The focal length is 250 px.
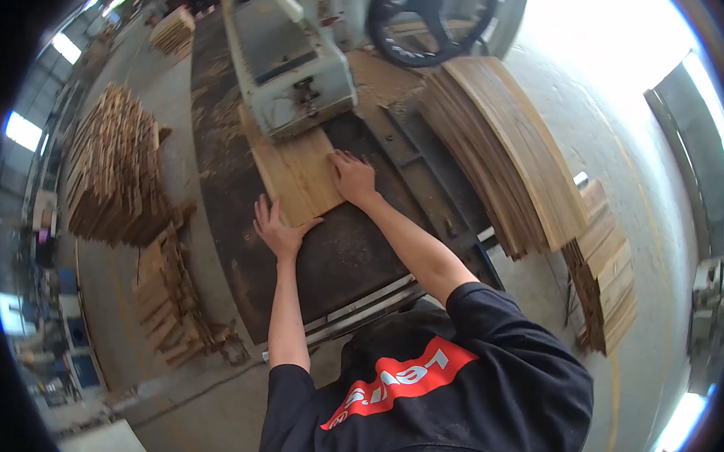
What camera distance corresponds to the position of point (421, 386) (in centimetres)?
23.4

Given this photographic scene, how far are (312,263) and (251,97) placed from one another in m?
0.424

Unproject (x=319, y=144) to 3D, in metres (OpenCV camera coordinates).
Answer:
(-0.116, -0.224, 0.641)

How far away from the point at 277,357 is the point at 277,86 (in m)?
0.541

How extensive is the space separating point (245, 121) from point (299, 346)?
2.245 feet

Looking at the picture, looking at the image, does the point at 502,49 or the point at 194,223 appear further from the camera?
the point at 194,223

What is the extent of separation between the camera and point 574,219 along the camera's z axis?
39.4cm

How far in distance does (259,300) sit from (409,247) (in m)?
0.423

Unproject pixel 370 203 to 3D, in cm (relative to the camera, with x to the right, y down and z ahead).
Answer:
(1.8, -4.8, 52.4)

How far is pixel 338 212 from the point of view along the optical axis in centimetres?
62.3

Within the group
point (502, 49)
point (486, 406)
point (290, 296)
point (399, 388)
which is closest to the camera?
point (486, 406)

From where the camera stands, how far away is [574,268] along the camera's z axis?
114.0 centimetres

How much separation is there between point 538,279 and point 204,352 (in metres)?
2.251

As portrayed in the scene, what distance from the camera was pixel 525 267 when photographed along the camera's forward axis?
4.417 feet

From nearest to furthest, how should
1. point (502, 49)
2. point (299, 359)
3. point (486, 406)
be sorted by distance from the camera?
point (486, 406) < point (299, 359) < point (502, 49)

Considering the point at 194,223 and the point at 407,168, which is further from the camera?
the point at 194,223

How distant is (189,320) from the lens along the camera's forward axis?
117.2 centimetres

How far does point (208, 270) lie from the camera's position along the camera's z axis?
1651 mm

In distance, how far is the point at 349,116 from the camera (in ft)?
2.142

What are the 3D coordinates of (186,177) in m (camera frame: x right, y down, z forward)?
(-1.486, -0.425, 1.664)

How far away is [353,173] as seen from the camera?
555mm

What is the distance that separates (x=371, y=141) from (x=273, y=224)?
1.089ft

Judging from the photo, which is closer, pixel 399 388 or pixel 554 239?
pixel 399 388
